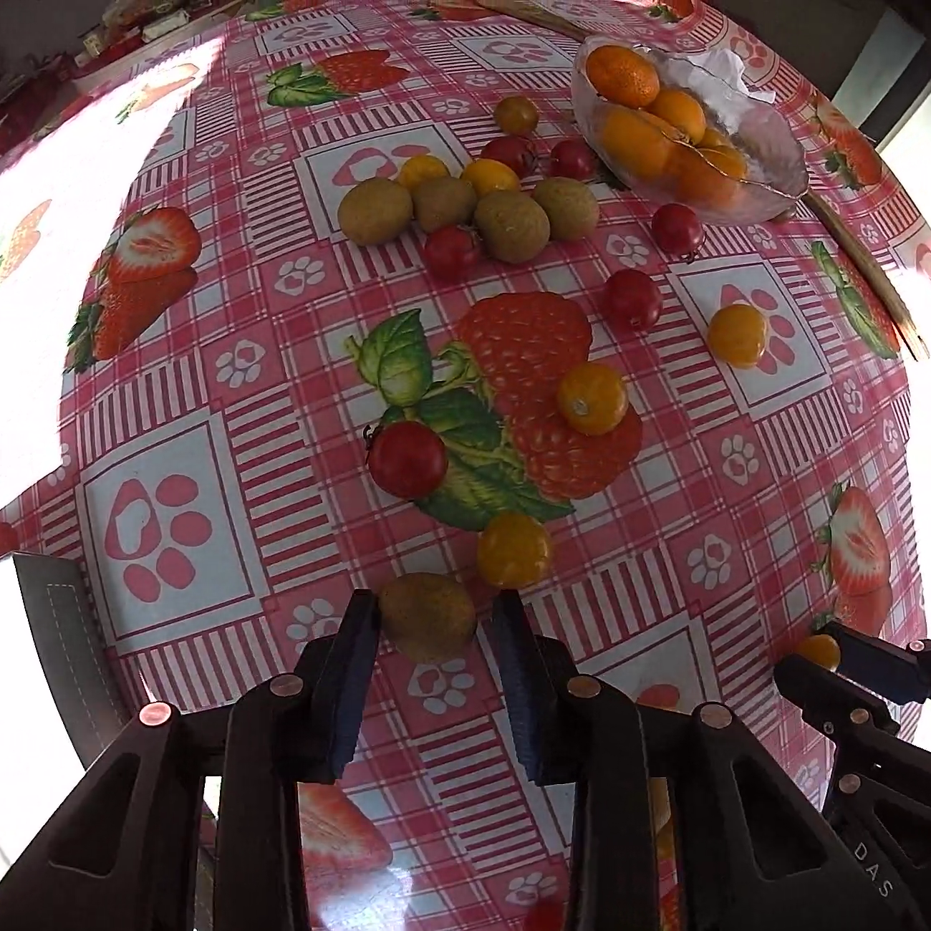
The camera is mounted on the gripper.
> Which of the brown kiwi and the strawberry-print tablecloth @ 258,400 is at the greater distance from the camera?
I think the strawberry-print tablecloth.
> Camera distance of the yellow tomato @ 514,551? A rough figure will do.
That's 113 mm.
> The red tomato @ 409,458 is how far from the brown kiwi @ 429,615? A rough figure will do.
That's roughly 42 mm.
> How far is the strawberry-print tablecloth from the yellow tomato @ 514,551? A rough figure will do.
It's about 95 mm.
